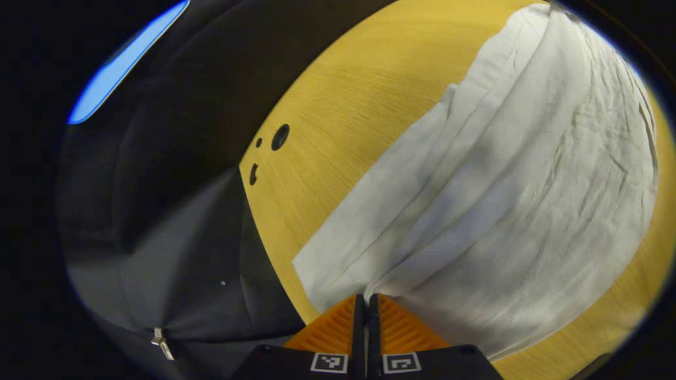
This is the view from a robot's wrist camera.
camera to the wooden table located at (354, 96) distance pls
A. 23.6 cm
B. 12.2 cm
A
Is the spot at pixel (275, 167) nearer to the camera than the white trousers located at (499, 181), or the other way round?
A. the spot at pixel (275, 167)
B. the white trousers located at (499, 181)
B
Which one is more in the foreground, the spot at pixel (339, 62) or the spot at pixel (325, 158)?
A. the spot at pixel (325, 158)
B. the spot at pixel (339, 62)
A
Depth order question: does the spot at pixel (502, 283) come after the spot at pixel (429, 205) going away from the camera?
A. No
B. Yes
A
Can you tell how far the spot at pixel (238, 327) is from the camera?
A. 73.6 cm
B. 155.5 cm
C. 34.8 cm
C
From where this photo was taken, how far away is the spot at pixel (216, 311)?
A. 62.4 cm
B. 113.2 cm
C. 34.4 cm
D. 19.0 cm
C
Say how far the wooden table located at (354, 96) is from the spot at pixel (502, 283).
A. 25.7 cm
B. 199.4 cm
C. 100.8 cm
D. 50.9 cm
A
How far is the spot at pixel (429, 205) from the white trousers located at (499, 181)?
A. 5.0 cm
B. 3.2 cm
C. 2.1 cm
A
